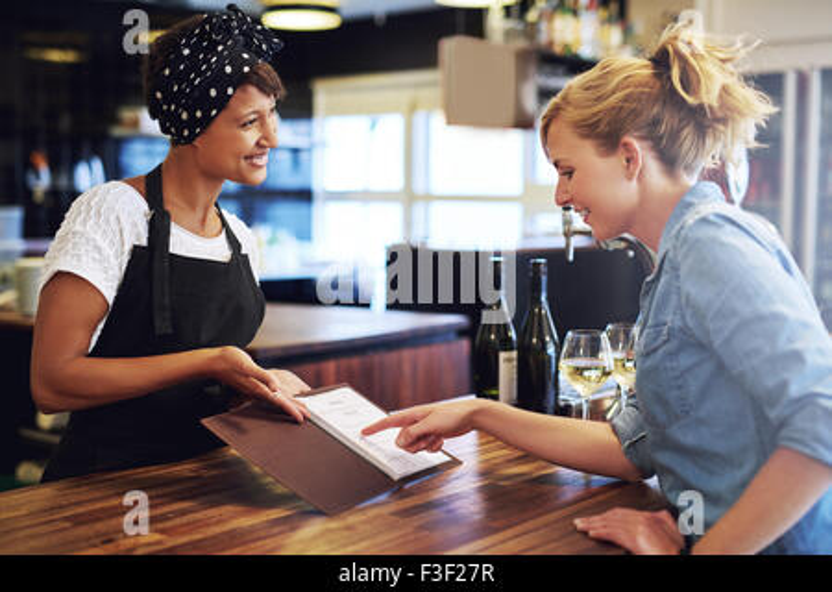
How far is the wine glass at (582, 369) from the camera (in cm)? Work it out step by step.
Edges: (585, 329), (585, 419)
Real size ≈ 17.2 cm
Apparent size = 419 − 329 = 90 px
Focal length ≈ 930 px
Depth = focal length × real size ÷ apparent size = 930 × 17.2 ÷ 90 = 177.7 cm
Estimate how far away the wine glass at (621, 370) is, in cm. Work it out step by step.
Edges: (613, 323), (614, 415)
Real size ≈ 18.3 cm
Apparent size = √((614 − 613)² + (415 − 323)²) = 92 px
Depth = focal length × real size ÷ apparent size = 930 × 18.3 ÷ 92 = 185.0 cm
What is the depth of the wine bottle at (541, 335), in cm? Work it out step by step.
Edges: (542, 257), (536, 412)
Real size ≈ 33.1 cm
Apparent size = √((542 − 536)² + (412 − 257)²) = 155 px
Depth = focal length × real size ÷ apparent size = 930 × 33.1 ÷ 155 = 198.6 cm
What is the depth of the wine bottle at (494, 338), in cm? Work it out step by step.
Edges: (495, 255), (495, 400)
Real size ≈ 32.5 cm
Apparent size = 400 − 255 = 145 px
Depth = focal length × real size ÷ apparent size = 930 × 32.5 ÷ 145 = 208.4 cm
